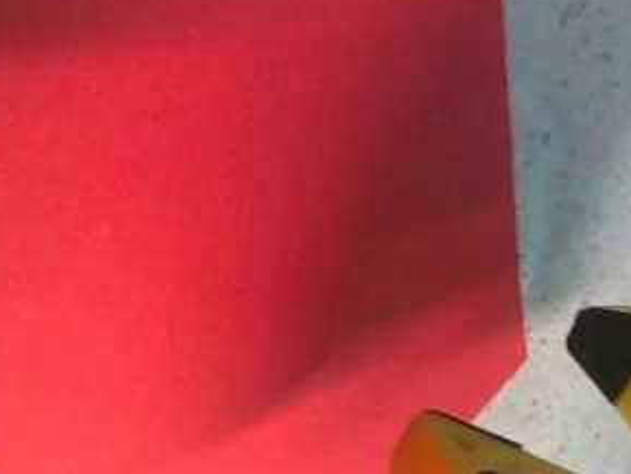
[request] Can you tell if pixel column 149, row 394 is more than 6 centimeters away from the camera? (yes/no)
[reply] Yes
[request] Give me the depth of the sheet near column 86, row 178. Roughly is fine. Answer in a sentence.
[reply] Looking through the camera, the sheet near column 86, row 178 is about 12 centimeters away.
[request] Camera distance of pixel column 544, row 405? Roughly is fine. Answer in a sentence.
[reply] As far as I can tell, pixel column 544, row 405 is 30 centimeters from the camera.
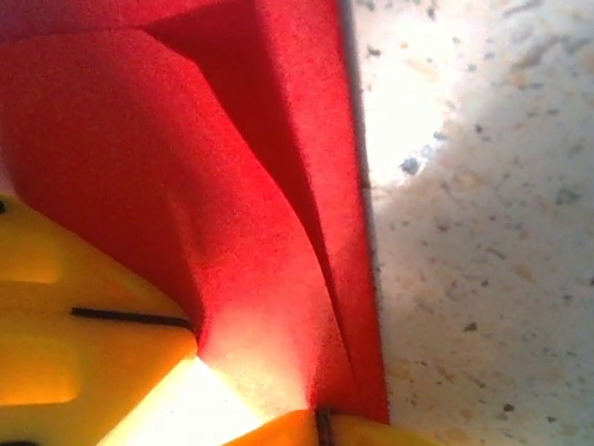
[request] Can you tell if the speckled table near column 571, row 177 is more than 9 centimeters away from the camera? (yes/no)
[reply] No
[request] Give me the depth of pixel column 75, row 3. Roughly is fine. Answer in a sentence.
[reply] Looking through the camera, pixel column 75, row 3 is about 7 centimeters away.
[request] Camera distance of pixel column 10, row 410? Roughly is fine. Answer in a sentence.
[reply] As far as I can tell, pixel column 10, row 410 is 6 centimeters from the camera.
